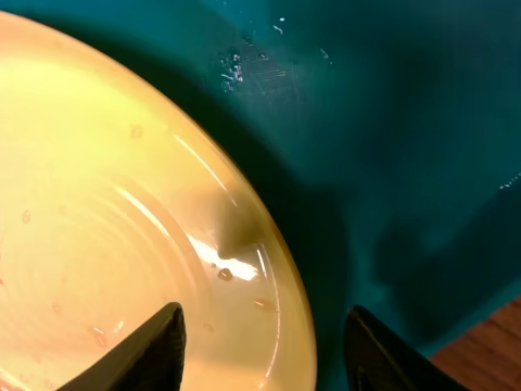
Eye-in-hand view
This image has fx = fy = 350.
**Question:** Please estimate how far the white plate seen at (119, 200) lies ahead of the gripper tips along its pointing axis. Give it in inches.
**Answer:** 0.9 in

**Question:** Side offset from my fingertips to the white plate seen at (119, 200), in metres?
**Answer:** left by 0.043 m

